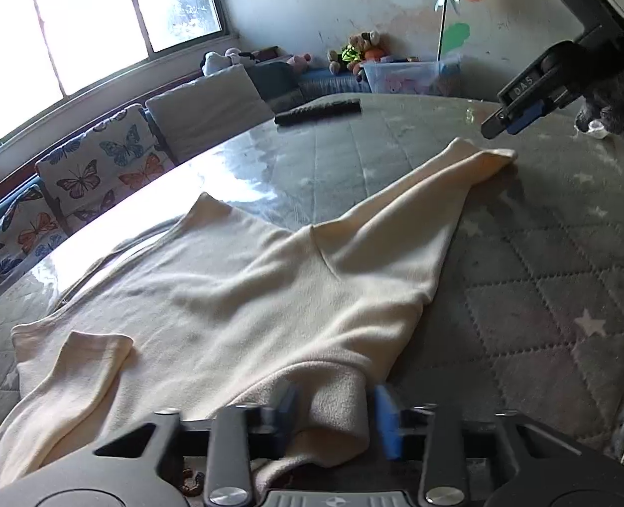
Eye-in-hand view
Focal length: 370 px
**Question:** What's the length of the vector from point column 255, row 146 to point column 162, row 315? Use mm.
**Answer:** Roughly 398 millimetres.

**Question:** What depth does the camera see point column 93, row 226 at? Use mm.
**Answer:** It's 534 millimetres away.

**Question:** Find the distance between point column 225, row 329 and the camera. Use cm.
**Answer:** The camera is 24.6 centimetres from point column 225, row 329.

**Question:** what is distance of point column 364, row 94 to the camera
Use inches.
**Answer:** 29.9 inches, roughly.

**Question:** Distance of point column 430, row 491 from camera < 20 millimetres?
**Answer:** Nope

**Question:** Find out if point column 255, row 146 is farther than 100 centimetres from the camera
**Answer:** Nope

